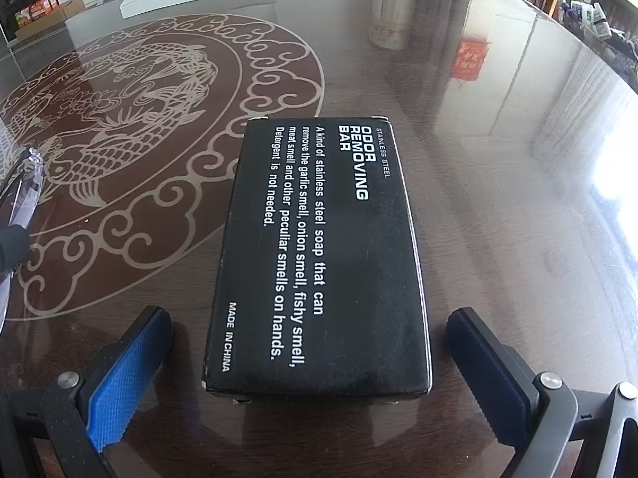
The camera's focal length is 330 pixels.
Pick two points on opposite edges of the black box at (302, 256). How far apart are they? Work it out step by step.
True size: about 5.6 cm
Opposite edges: (221, 256), (417, 258)
Size in pixels = sqrt((417 - 221)^2 + (258 - 256)^2) = 196 px
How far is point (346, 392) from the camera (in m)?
0.069
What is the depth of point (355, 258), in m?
0.089
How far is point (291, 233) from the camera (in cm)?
9.4
